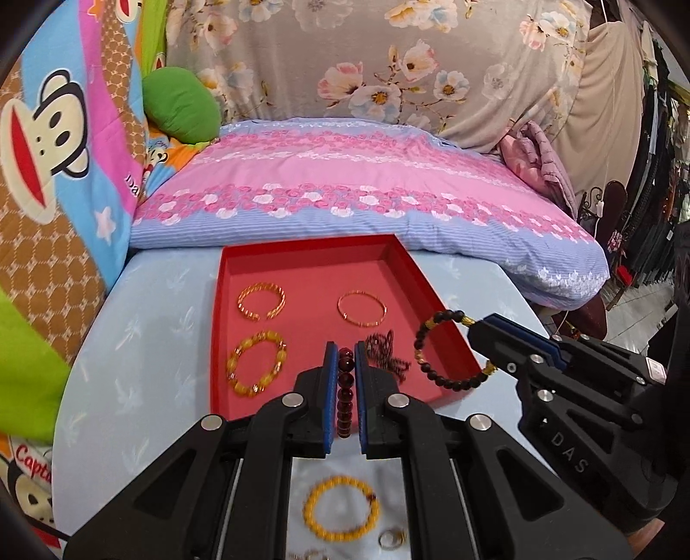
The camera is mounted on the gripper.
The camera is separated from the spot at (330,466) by 189 millimeters.
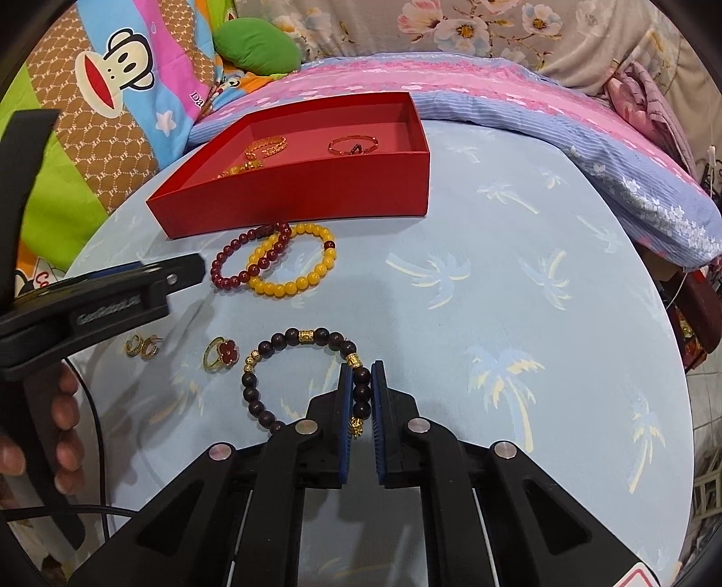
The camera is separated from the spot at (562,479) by 82 millimeters.
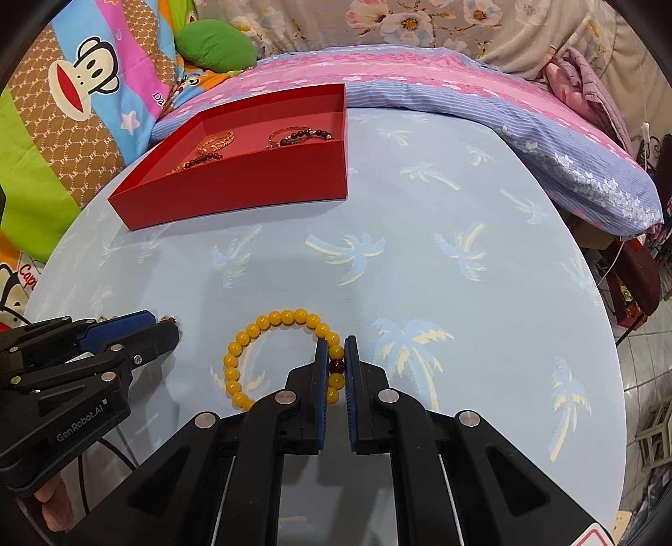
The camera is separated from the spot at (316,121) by 310 millimeters.
